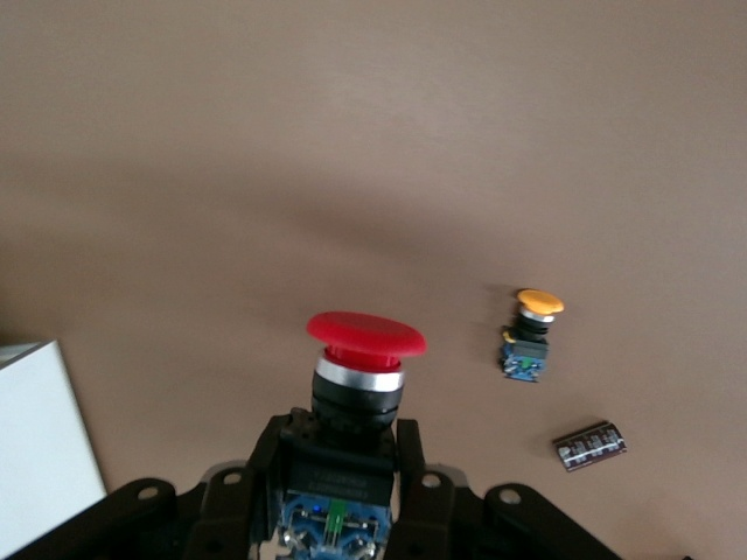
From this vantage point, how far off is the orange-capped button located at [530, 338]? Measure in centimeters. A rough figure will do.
41 cm

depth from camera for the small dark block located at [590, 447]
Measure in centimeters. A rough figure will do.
44 cm

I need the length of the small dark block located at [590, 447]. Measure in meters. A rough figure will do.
0.06 m

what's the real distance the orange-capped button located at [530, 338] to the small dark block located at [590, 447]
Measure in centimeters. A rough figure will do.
14 cm

